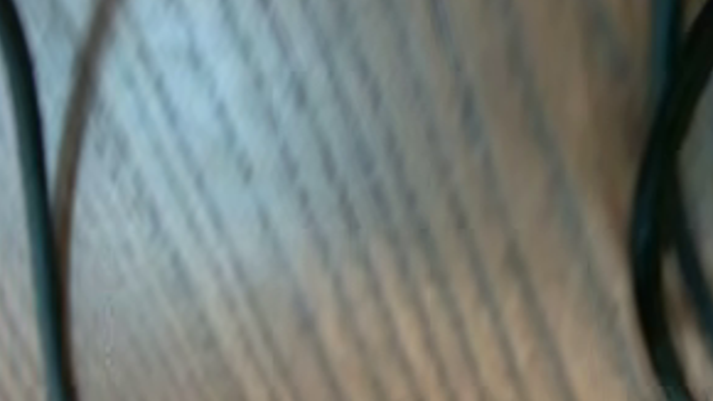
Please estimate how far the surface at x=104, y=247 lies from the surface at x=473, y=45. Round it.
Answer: Just about 3 inches.
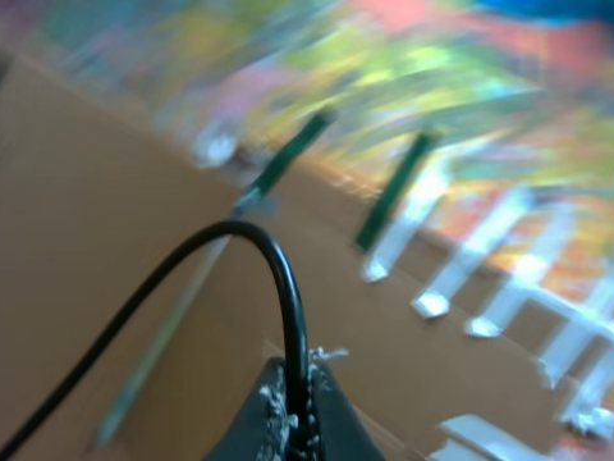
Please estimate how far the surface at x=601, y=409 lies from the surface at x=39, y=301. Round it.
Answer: Just about 41 inches.
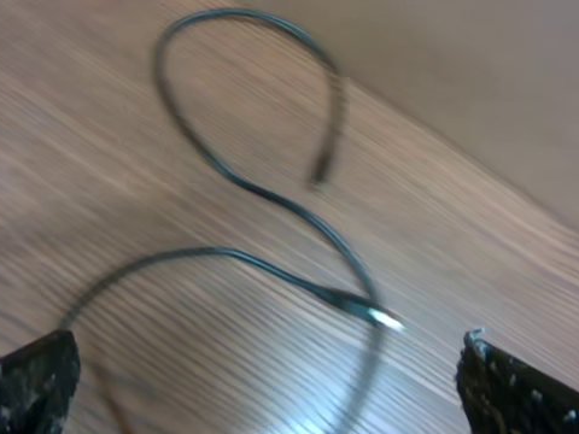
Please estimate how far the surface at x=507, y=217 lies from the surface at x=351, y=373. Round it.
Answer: Just about 7 inches.
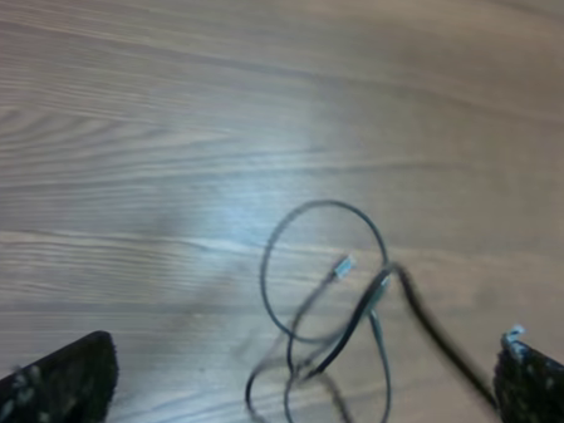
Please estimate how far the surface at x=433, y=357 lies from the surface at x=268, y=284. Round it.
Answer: Just about 9 inches.
